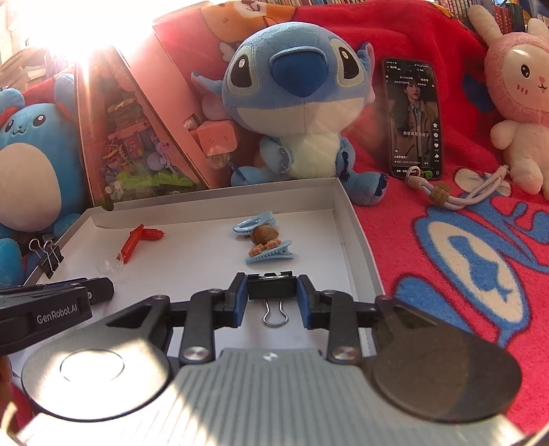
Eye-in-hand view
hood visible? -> No
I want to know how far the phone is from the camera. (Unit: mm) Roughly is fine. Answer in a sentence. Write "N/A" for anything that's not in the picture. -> The depth is 272 millimeters.
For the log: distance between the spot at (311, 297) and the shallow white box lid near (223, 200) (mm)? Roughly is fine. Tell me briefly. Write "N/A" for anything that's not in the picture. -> Roughly 165 millimeters in a straight line.
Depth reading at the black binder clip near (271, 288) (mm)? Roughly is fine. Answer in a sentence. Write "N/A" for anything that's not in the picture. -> Its depth is about 151 millimeters.
